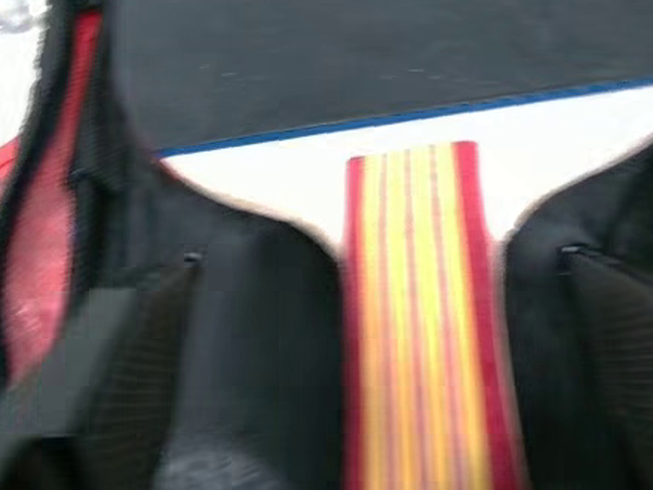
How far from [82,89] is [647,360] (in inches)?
6.34

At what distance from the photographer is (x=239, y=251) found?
12.4cm

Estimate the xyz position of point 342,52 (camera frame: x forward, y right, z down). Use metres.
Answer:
(0.139, 0.004, -0.046)

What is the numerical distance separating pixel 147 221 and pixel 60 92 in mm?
67

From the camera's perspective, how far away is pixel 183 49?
15.8 centimetres

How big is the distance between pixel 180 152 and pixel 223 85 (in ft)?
0.068

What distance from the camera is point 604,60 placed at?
120 mm

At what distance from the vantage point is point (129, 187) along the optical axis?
149 millimetres

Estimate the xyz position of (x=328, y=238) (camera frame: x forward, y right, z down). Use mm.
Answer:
(119, 0, -1)

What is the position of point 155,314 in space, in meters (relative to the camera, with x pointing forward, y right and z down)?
(0.081, -0.024, 0.009)

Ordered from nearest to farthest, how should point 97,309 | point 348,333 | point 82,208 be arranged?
1. point 97,309
2. point 348,333
3. point 82,208

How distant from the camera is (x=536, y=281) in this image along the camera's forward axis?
105 mm

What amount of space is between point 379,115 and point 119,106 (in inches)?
3.06

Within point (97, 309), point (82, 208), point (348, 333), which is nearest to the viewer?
point (97, 309)

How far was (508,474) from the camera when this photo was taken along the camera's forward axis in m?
0.092

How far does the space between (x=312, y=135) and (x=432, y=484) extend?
7.6cm

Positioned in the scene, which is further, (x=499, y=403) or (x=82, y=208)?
(x=82, y=208)

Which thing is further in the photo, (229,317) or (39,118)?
(39,118)

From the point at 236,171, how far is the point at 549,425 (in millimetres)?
84

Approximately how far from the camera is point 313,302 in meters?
0.114

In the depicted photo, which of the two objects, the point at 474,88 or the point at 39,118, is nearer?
the point at 474,88

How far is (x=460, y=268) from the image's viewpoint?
10.7cm

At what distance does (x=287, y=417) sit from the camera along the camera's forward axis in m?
0.109
